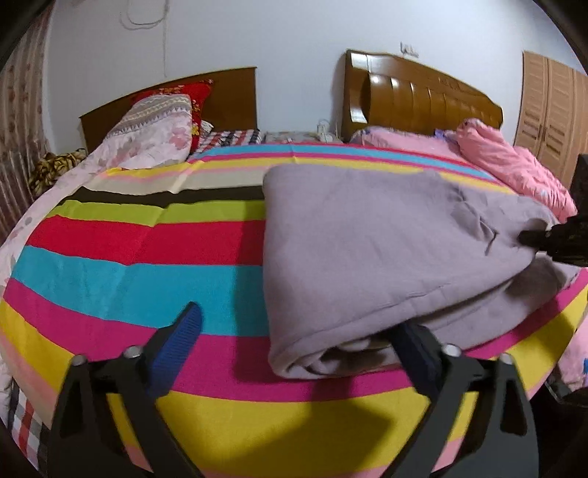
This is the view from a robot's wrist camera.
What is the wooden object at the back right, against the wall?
A headboard
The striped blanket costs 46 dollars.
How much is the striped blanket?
The striped blanket costs 46 dollars.
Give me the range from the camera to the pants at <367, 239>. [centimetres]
13.7 cm
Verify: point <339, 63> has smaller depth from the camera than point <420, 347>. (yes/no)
no
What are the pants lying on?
A bed with a colourful striped cover
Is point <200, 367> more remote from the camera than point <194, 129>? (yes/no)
no
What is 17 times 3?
17 times 3 is 51.
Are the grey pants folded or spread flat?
The grey pants are folded over.
